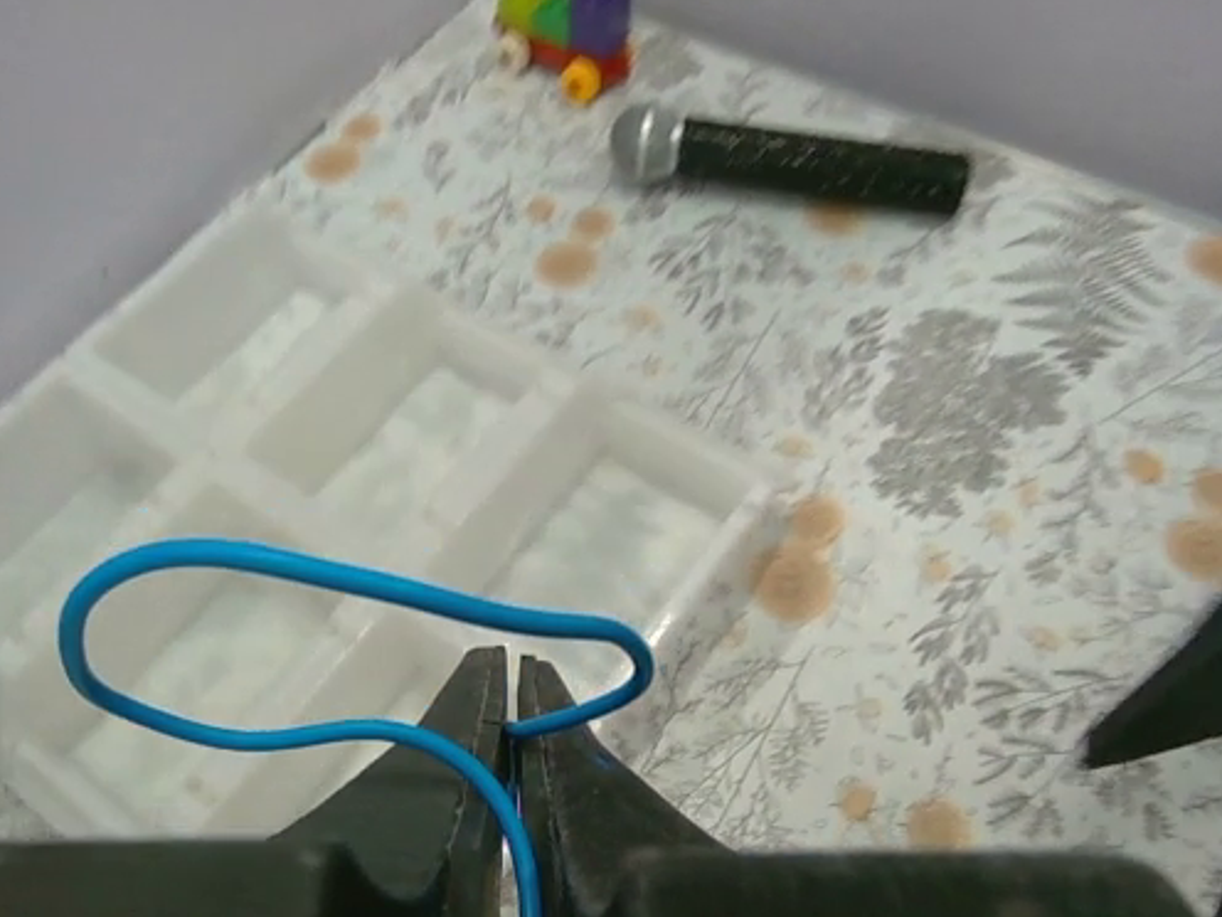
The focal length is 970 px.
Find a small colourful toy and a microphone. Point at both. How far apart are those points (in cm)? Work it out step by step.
Small colourful toy: pixel (572, 33), depth ≈ 68.2 cm
Microphone: pixel (654, 144), depth ≈ 63.0 cm
Difference across the image ≈ 11.4 cm
Depth difference = 68.2 − 63.0 = 5.2 cm
Distance = √(difference across the image² + depth difference²) = √(11.4² + 5.2²) = 12.5 cm
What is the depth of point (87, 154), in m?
0.598
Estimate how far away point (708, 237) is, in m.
0.638
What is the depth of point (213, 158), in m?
0.679
